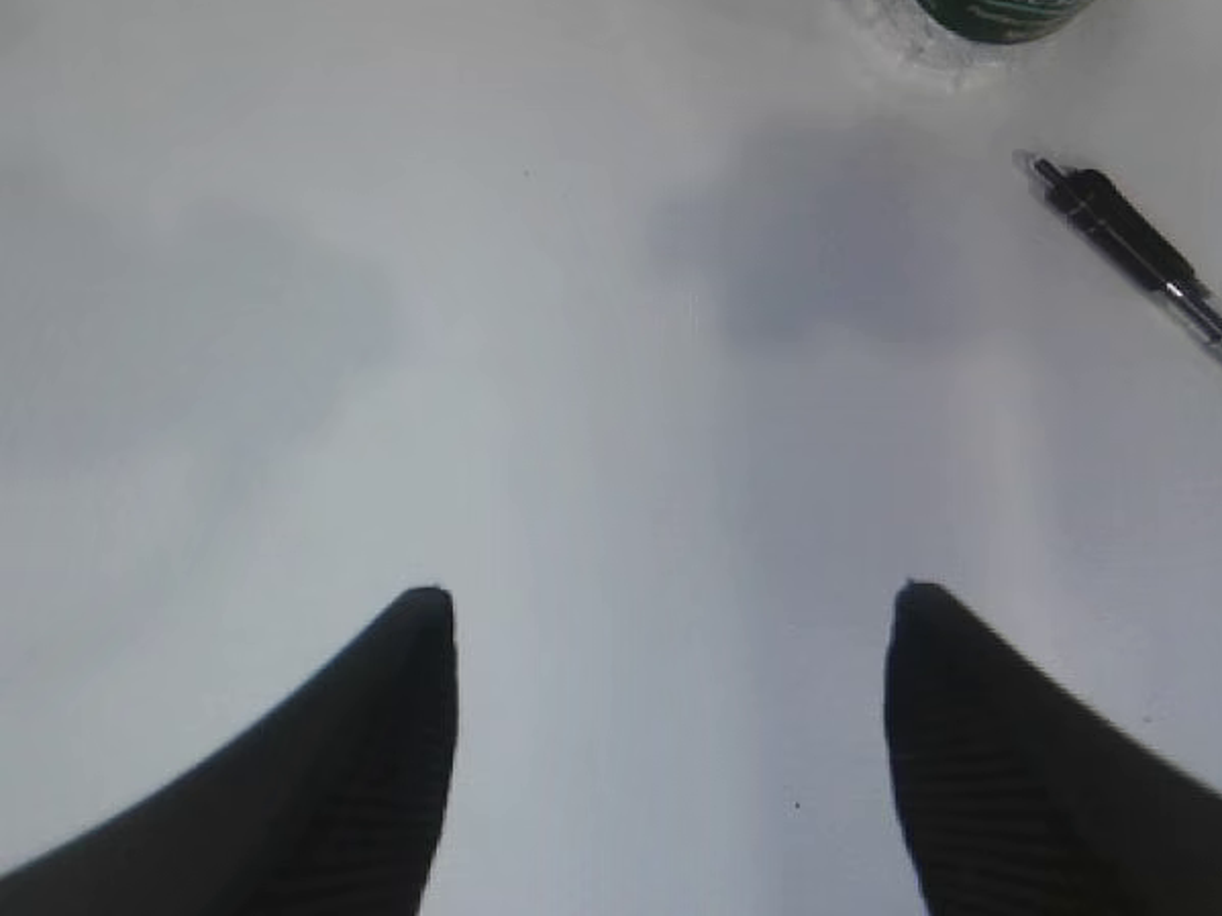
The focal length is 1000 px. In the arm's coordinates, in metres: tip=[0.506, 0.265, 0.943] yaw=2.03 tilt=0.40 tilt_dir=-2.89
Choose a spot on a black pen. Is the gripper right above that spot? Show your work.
Black pen: at (1082, 192)
Spot straight below the gripper: (610, 519)
Gap right in the image ≈ 0.137 m
Gap up in the image ≈ 0.096 m
Image right, in the arm's axes = (cos(yaw), sin(yaw)) = (cos(2.03), sin(2.03)) = (-0.443, 0.896)
Image up, in the arm's axes = (-sin(yaw), cos(yaw)) = (-0.896, -0.443)
Move = gap right × image right + gap up × image up = 0.137 × (-0.443, 0.896) + 0.096 × (-0.896, -0.443) = (-0.147, 0.080) m
Goal = tip + move = (0.506, 0.265) + (-0.147, 0.080) = (0.359, 0.345) m
Length of the move = √((-0.147)² + 0.080²) = 0.167 m
Lined up (within 0.02 m)? 0.167 ≥ 0.02, so no
